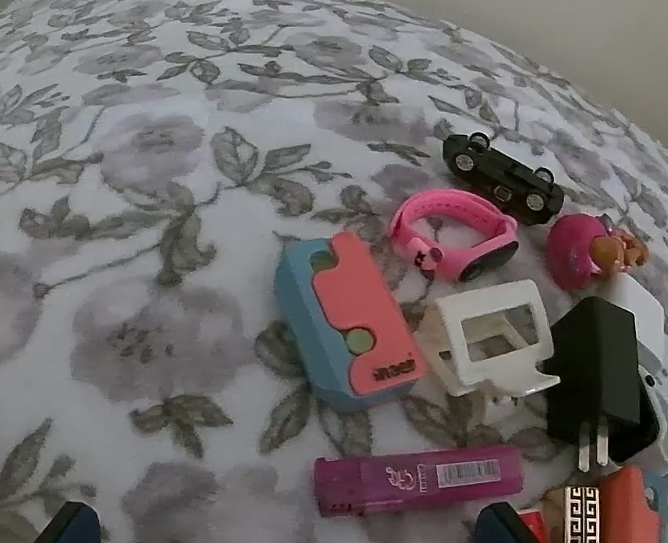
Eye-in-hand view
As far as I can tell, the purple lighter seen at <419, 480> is 14.0cm from the camera.
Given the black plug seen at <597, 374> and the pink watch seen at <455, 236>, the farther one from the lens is the pink watch.
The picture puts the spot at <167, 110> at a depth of 26.3cm.
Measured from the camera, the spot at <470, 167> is 24.3cm away.
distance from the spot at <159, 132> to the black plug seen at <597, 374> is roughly 25.7cm
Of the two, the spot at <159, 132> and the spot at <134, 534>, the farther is the spot at <159, 132>.
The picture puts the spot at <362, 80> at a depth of 32.1cm.
